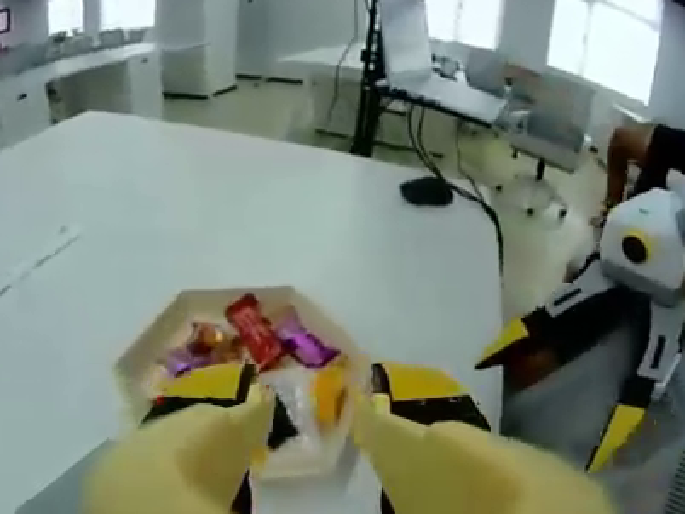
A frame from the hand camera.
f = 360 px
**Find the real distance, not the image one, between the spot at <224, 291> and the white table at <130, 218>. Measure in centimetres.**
24.8 centimetres.

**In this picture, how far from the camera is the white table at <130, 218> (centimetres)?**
46.4 centimetres.

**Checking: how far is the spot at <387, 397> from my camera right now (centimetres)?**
9.1 centimetres.

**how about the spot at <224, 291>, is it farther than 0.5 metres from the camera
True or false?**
False.

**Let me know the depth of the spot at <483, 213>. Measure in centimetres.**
59.0 centimetres.

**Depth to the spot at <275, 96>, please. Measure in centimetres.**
389.7 centimetres.

